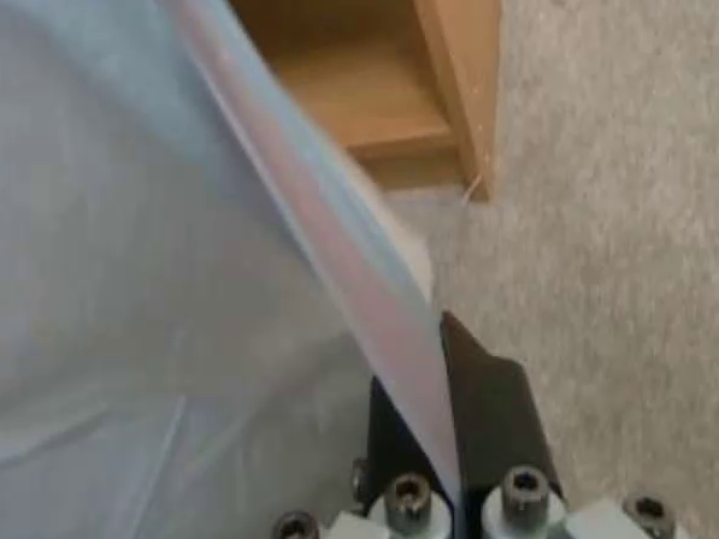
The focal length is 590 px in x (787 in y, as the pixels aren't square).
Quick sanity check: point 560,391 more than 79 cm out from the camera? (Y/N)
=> N
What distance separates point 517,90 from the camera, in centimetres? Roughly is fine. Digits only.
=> 52
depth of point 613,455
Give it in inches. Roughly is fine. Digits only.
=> 15
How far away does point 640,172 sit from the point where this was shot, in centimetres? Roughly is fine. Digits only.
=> 45
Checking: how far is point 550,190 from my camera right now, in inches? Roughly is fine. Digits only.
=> 19
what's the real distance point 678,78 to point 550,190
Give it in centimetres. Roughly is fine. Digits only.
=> 13
